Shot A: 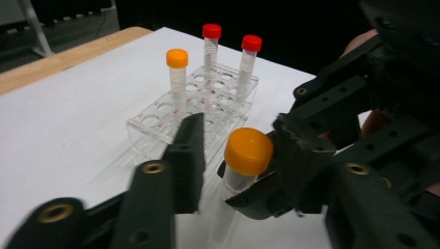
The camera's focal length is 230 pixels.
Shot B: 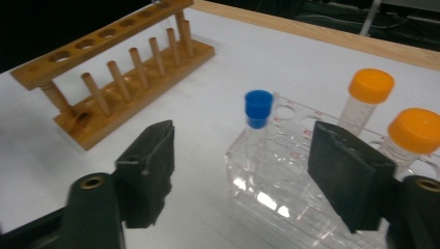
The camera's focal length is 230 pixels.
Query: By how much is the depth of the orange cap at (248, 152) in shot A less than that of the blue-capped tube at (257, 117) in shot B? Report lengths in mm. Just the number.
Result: 33
